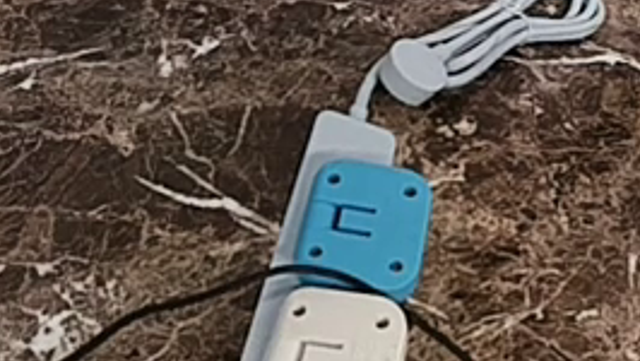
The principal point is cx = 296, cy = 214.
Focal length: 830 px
**Question:** What is the position of the blue plug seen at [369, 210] expressed in the camera frame? Axes: x forward, y left, z up. Answer in millimeters.
**Answer:** (375, -33, 2)

